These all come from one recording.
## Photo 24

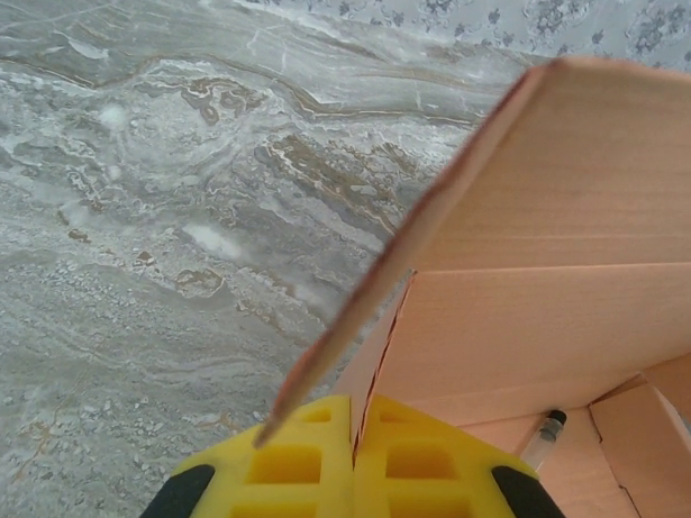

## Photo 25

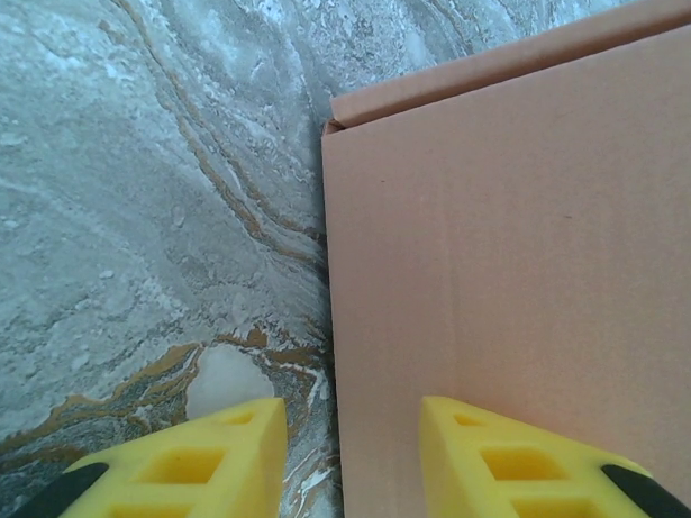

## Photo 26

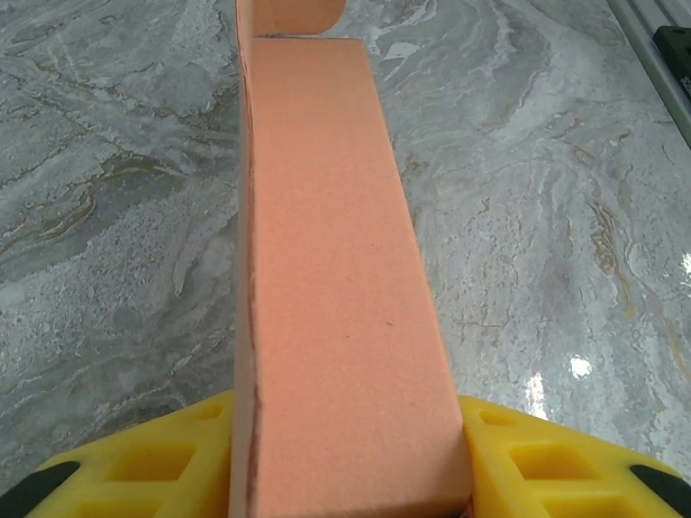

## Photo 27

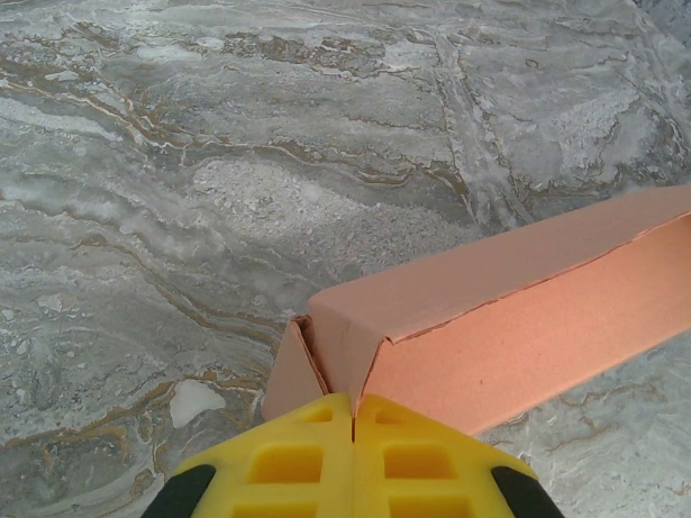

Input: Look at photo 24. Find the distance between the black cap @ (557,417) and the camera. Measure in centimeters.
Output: Roughly 18.7 centimetres.
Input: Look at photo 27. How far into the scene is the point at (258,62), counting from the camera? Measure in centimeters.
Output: Roughly 29.7 centimetres.
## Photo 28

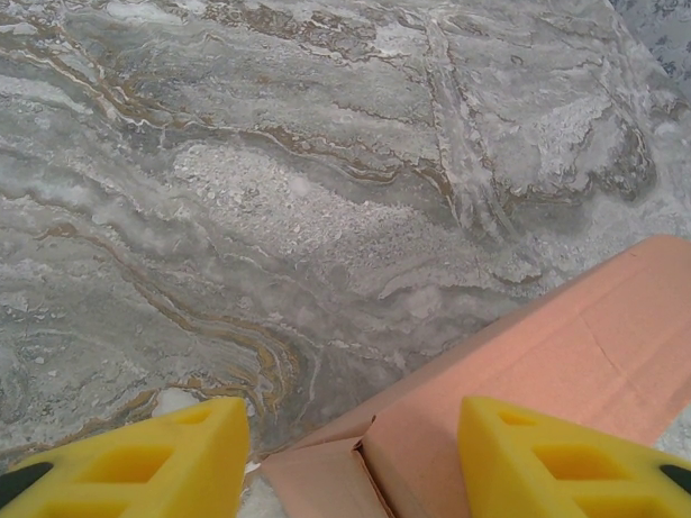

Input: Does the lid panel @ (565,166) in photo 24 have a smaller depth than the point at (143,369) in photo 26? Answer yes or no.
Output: Yes.
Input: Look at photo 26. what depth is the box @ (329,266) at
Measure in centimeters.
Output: Roughly 9.1 centimetres.
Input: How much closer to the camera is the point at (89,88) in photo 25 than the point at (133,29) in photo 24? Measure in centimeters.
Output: 24.1 centimetres.
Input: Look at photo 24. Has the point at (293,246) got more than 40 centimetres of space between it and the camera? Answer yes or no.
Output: No.
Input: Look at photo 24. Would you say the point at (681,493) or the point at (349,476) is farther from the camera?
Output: The point at (681,493).
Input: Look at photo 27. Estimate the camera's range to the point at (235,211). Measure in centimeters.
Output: Roughly 23.5 centimetres.
